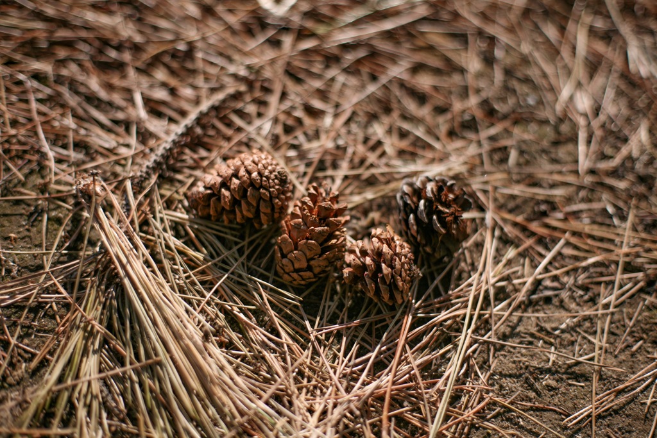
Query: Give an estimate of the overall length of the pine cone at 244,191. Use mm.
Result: 60 mm
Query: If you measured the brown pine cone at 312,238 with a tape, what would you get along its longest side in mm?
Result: 58 mm
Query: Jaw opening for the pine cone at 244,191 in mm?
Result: 42 mm
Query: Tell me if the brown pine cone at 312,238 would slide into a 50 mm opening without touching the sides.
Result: yes
